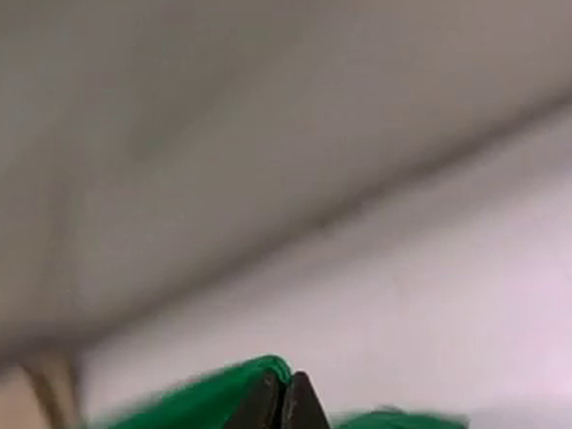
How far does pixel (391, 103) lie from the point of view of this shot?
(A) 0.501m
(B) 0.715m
(A)
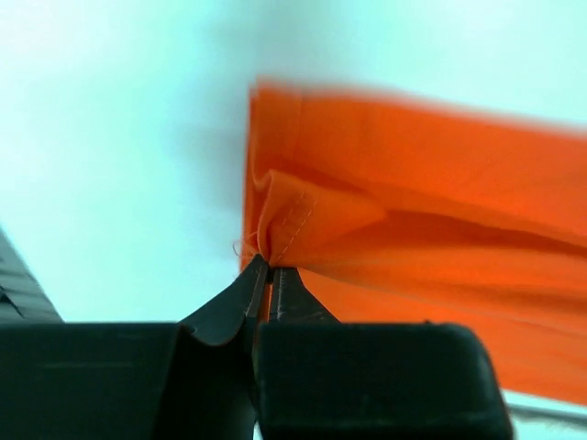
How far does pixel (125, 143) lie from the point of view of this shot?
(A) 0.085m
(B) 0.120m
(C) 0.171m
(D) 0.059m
(C)
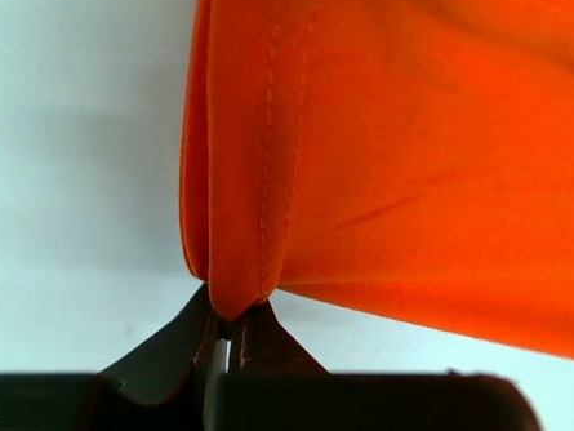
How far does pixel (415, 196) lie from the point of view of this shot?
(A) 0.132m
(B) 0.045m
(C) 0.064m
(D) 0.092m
(A)
